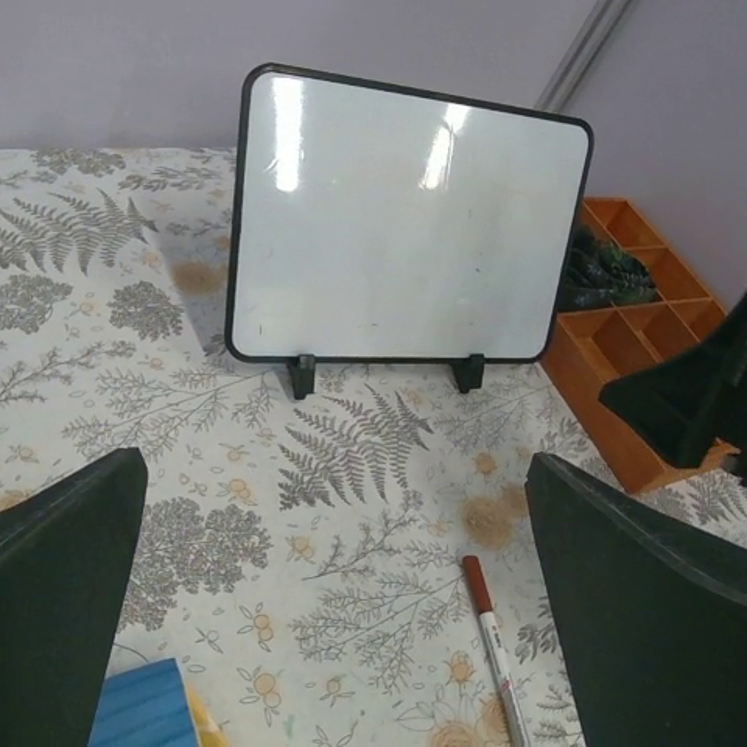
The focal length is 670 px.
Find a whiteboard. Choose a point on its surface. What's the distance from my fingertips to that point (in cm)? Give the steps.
Where the fingertips would meet: pixel (339, 465), depth ~ 14.9 cm
Whiteboard: pixel (406, 187), depth ~ 51.0 cm
Forward = object depth - fingertip depth = 51.0 - 14.9 = 36.1 cm
Right of the fingertips ~ 4.6 cm
Down from the fingertips ~ -16.6 cm
Total distance = sqrt(forward**2 + right**2 + down**2) = sqrt(36.1**2 + 4.6**2 + (-16.6)**2) = 40.0 cm
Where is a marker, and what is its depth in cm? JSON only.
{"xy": [470, 567], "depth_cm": 48.3}
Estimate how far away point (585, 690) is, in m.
0.114
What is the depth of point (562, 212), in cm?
56.8
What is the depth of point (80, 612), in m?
0.111
